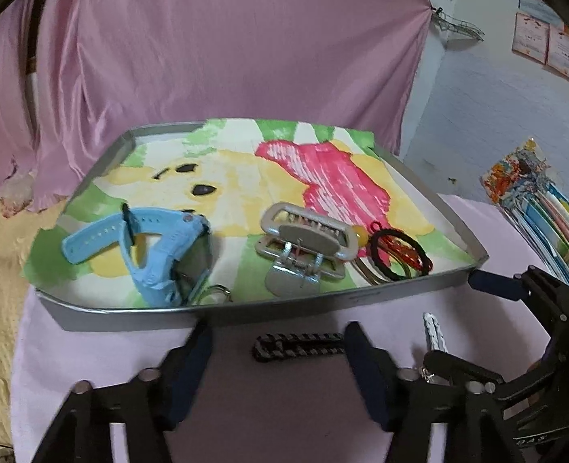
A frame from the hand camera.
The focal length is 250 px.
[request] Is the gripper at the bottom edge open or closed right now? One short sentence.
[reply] The gripper is open, with its black jaws spread apart.
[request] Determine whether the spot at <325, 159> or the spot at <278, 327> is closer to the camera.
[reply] spot at <278, 327>
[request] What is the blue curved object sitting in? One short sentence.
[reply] The blue curved object is in the tray with the multicoloured bottom.
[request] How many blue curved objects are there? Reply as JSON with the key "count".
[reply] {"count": 1}
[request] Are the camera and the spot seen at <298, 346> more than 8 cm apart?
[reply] yep
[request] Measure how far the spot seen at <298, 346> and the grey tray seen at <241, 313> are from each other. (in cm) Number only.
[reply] 3.7
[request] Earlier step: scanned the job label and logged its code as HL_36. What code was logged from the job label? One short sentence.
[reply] The logged job label code was HL_36.
